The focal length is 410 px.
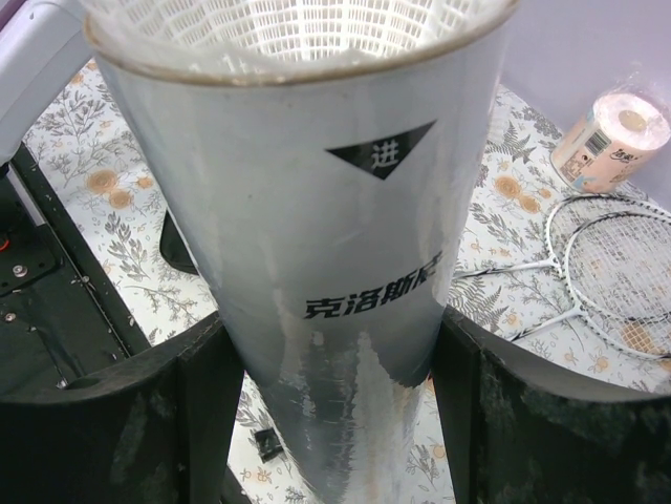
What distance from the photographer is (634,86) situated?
0.58m

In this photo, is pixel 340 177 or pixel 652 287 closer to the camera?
pixel 340 177

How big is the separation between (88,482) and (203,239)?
41mm

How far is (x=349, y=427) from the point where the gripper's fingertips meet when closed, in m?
0.04

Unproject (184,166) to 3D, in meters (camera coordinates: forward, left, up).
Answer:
(0.062, 0.024, 0.014)

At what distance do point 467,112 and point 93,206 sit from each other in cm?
57.8

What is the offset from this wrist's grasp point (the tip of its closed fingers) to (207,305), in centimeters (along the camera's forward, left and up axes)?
(33.2, 15.4, -3.7)

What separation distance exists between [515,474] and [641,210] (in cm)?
69.8

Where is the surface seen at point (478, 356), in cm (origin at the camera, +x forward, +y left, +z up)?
(9.3, -3.2, -2.3)

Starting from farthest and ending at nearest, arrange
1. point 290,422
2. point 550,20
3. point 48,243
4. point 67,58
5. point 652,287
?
point 550,20 → point 652,287 → point 48,243 → point 67,58 → point 290,422

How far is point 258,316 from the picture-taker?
0.280 ft

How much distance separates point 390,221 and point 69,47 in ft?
1.36

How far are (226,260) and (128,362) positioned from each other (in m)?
0.04

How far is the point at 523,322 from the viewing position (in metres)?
0.51

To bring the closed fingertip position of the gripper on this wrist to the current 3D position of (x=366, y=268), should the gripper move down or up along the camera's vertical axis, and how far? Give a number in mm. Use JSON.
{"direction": "up", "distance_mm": 17}

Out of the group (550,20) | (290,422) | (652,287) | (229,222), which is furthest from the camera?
(550,20)

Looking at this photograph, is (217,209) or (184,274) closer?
(217,209)

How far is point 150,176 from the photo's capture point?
22.06 inches

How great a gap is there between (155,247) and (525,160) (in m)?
0.56

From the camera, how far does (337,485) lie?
161 millimetres

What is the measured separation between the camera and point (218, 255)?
0.07 metres

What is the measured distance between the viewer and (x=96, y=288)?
0.48 m

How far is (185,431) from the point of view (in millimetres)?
88

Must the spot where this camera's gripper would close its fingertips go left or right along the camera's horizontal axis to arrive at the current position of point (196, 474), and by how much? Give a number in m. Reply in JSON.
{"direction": "left", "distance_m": 0.032}

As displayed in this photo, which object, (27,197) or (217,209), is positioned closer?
(217,209)

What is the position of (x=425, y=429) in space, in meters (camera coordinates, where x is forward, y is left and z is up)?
(0.439, -0.092, -0.186)

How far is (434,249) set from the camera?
0.08 metres
